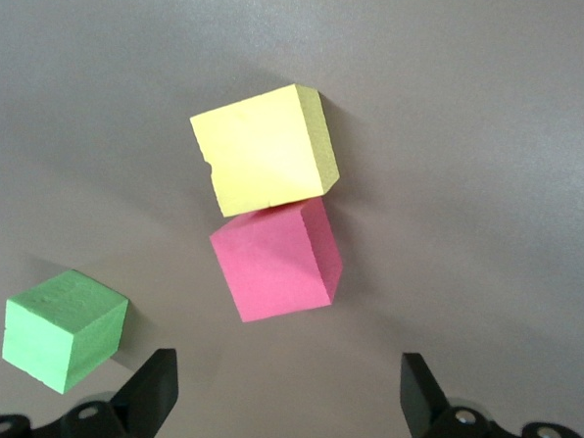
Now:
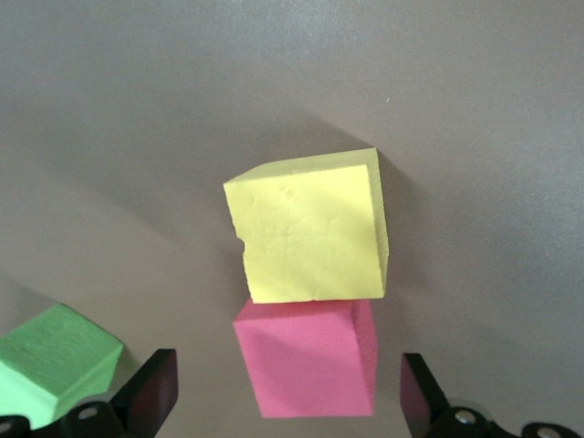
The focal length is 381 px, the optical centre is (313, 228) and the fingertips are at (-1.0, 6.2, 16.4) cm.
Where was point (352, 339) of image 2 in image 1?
[305, 236]
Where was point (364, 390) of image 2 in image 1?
[321, 281]
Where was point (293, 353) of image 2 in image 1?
[260, 256]
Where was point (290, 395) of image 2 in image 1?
[262, 295]
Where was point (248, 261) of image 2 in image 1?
[216, 180]
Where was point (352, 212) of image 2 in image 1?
[291, 126]
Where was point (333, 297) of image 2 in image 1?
[285, 200]
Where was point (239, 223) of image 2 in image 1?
[205, 149]
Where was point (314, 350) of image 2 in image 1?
[277, 251]
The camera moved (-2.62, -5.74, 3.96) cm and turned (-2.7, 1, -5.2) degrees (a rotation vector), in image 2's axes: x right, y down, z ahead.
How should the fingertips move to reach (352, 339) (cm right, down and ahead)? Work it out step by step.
Same point in image 1: (305, 236)
Lens distortion: small
Without the rotation = (305, 236) rotated by (2.7, -1, 5.2) degrees = (298, 217)
Disparity in y = 217 − 339 = -122 px
Pixels from centre = 217 − 228 = -11 px
Depth = (focal length × move down − pixels from centre × move ahead) / disparity = (381 × (-5.74) − (-11) × 3.96) / (-122) = (-2186.94 − (-43.56)) / (-122) = -2143.38 / (-122) = 17.6 cm
Right of the camera = (x − centre x) × depth / focal length = (352 − 313) × 17.6 / 381 = 1.8 cm
Down from the camera = (y − centre y) × depth / focal length = (339 − 228) × 17.6 / 381 = 5.1 cm
Offset = (right, down, depth) − fingertips = (1.8, 5.1, 17.6) − (-1.0, 6.2, 16.4) = (2.8, -1.1, 1.2) cm
Between the fingers? maybe
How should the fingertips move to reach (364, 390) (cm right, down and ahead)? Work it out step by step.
Same point in image 1: (321, 281)
Lens distortion: small
Without the rotation = (321, 281) rotated by (2.7, -1, 5.2) degrees = (310, 263)
Disparity in y = 263 − 390 = -127 px
Pixels from centre = 263 − 228 = 35 px
Depth = (focal length × move down − pixels from centre × move ahead) / disparity = (381 × (-5.74) − 35 × 3.96) / (-127) = (-2186.94 − 138.6) / (-127) = -2325.54 / (-127) = 18.3 cm
Right of the camera = (x − centre x) × depth / focal length = (364 − 313) × 18.3 / 381 = 2.4 cm
Down from the camera = (y − centre y) × depth / focal length = (390 − 228) × 18.3 / 381 = 7.8 cm
Offset = (right, down, depth) − fingertips = (2.4, 7.8, 18.3) − (-1.0, 6.2, 16.4) = (3.4, 1.6, 1.9) cm
Between the fingers? no
